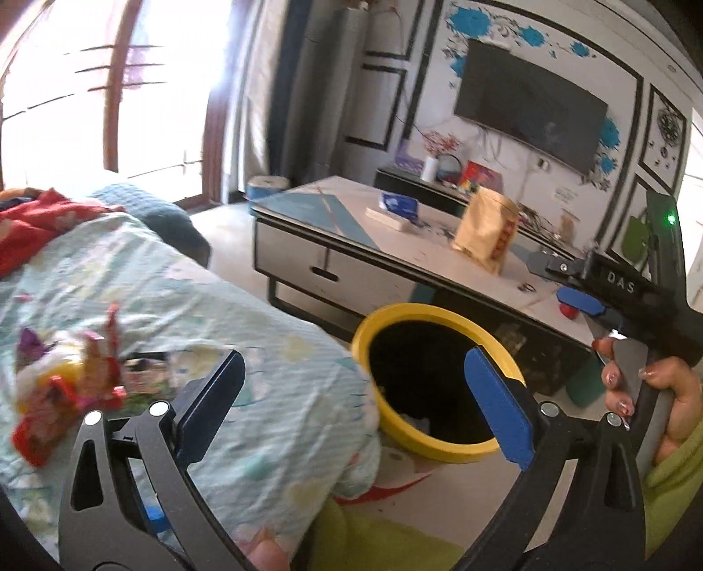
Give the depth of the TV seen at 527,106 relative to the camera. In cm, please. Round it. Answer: It's roughly 145 cm from the lens.
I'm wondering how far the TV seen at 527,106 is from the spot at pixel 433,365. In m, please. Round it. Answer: That's roughly 2.19 m.
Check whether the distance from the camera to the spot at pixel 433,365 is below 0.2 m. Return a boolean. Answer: False
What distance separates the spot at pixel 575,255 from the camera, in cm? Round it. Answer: 151 cm, roughly.
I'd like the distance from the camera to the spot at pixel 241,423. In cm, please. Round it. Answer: Depth: 17 cm.
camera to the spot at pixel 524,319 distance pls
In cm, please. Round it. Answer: Its depth is about 68 cm.
